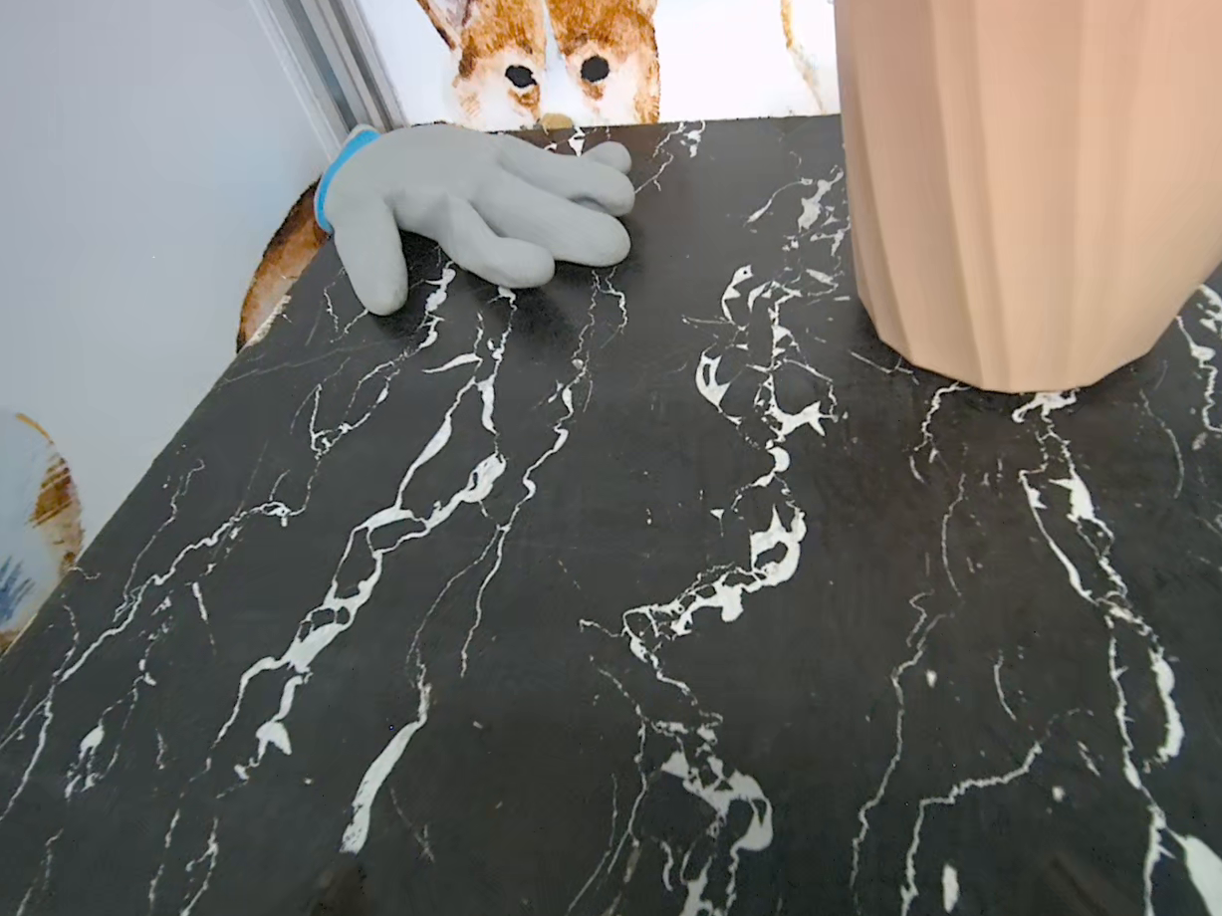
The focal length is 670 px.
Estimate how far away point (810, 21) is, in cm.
36.2
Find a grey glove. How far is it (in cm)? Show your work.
Location: (516, 206)
Endpoints: (327, 230), (624, 175)
Apparent size = sqrt((624 - 327)^2 + (230 - 175)^2) = 302 px
True size ≈ 14.2 cm
Distance from the camera = focal length * true size / apparent size = 670 * 14.2 / 302 = 31.5 cm
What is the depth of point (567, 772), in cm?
16.9
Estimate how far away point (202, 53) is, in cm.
32.2
